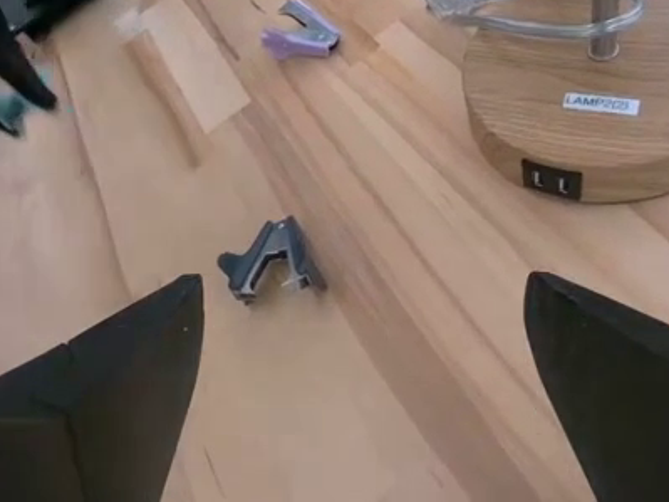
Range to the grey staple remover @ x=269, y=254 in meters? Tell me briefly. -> Maybe 0.306 m.
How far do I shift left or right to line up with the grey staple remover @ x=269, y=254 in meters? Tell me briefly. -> Looks like 0.038 m left.
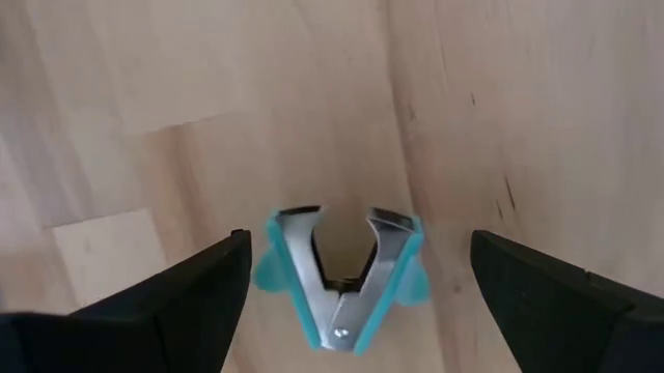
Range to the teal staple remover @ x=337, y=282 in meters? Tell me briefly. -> Maybe 0.108 m.
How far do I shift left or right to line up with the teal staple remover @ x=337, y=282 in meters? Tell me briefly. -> Looks like 0.009 m left.
